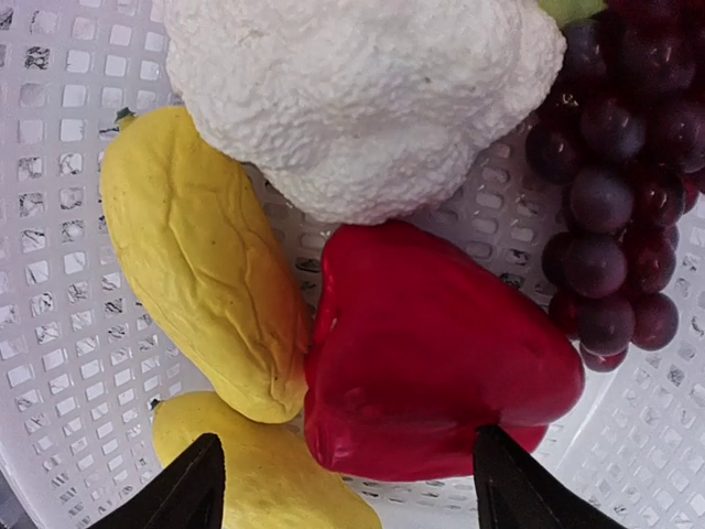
> Can you tell how far the white cauliflower near 353,99 is from the camera?
Somewhere near 6.5 cm.
> For the surface at 225,21 and the surface at 383,444, whose distance to the camera is larger?
The more distant is the surface at 383,444.
> Let me know the depth of the red pepper near 441,353.
I'd say 9.0 cm.
